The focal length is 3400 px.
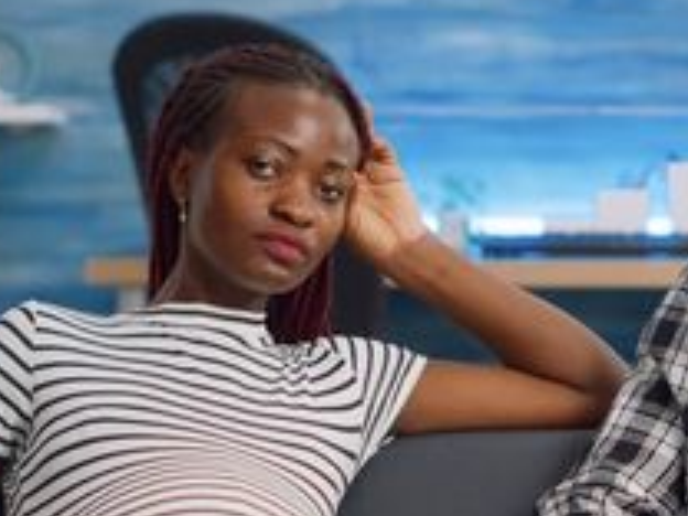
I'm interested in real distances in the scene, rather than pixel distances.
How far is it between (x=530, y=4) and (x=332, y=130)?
122 inches

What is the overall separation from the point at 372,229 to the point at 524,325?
6.6 inches

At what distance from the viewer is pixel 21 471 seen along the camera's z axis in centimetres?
295

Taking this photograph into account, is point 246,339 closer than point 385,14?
Yes

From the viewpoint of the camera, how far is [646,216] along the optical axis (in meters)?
5.83

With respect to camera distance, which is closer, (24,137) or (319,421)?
(319,421)

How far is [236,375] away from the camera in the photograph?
2995 mm

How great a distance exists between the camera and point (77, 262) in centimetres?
616

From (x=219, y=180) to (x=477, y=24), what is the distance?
123 inches

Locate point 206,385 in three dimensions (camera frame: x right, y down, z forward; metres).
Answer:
(-0.12, 0.11, 2.98)

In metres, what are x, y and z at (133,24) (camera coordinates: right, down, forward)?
(-0.37, -0.42, 6.14)

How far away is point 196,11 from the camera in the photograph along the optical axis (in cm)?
600

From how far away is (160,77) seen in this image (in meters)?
5.49

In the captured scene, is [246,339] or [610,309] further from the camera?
[610,309]

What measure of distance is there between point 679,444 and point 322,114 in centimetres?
43

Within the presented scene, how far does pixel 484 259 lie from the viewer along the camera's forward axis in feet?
18.6

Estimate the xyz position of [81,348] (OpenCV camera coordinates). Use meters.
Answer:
(-0.23, 0.08, 2.99)

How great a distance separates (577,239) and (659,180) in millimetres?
421

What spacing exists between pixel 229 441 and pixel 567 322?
0.41 meters

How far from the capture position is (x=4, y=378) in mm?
2956

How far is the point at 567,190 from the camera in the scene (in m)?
6.09
